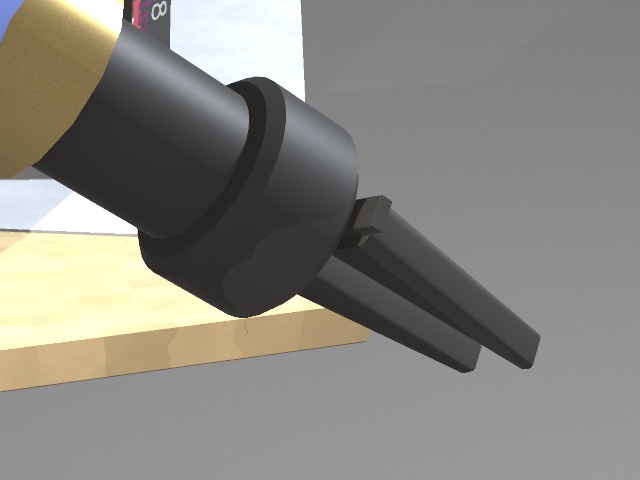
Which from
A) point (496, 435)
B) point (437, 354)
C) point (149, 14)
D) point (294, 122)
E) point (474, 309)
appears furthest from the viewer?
point (496, 435)

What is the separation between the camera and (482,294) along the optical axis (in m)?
0.687

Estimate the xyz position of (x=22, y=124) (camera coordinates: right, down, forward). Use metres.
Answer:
(-0.097, -0.038, 0.575)

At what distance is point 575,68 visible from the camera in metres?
2.748

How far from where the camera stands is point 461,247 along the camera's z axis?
87.45 inches

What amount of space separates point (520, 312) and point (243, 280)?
58.49 inches

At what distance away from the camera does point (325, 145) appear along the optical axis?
63.6cm

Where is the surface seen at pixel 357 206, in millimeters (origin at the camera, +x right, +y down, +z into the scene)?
(14, -12, 642)

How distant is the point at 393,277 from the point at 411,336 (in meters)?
0.069

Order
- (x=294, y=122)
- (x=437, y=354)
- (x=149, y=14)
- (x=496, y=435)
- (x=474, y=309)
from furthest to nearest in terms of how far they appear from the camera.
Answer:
(x=496, y=435) > (x=149, y=14) > (x=437, y=354) > (x=474, y=309) > (x=294, y=122)

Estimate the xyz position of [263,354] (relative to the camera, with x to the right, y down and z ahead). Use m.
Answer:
(-0.030, 0.060, 0.922)

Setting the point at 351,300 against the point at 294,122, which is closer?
the point at 294,122

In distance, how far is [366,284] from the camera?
0.710 meters

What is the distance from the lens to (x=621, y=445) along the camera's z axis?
6.118ft

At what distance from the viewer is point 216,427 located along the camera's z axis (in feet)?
6.061

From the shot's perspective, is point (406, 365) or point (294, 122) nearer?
point (294, 122)

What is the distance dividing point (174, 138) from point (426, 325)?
169mm

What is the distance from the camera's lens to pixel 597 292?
2144 millimetres

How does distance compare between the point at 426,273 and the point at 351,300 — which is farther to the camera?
the point at 351,300

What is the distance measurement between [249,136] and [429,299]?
9.9 centimetres

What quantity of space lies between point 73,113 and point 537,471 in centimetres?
130.5

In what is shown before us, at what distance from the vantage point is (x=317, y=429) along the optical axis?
1.856m

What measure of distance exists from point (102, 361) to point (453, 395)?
3.524 ft
